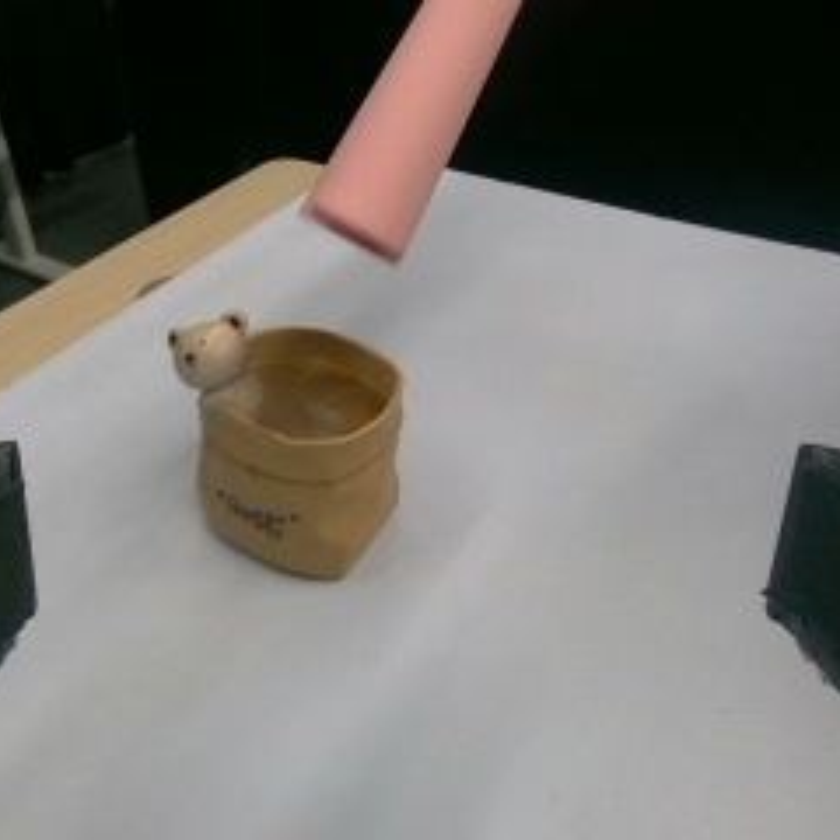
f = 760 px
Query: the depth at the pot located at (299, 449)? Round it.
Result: The camera is 10 inches from the pot located at (299, 449).
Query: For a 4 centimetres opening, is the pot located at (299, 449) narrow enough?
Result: No
